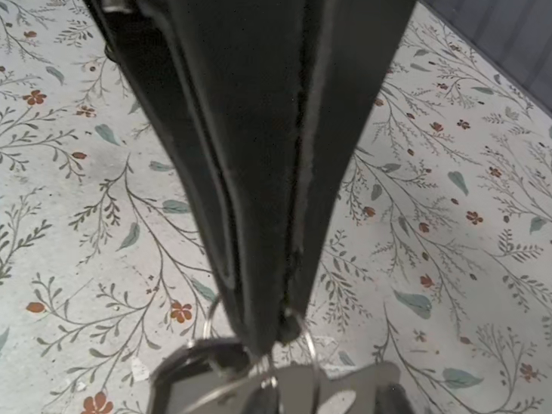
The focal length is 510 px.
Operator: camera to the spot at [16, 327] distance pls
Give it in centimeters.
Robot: around 35.5 centimeters
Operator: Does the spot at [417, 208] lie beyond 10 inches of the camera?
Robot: yes
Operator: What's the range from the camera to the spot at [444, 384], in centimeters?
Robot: around 37.6 centimeters
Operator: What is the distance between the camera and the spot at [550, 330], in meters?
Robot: around 0.421 meters
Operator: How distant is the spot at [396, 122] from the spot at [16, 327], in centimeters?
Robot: around 39.6 centimeters
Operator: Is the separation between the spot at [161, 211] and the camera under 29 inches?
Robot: yes
